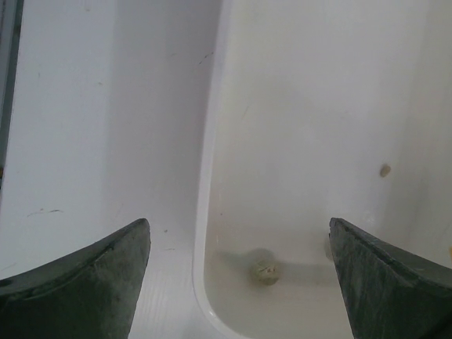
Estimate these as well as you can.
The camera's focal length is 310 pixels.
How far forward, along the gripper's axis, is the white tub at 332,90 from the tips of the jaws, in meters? 0.228
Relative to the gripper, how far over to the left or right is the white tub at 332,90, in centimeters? right: 10.6
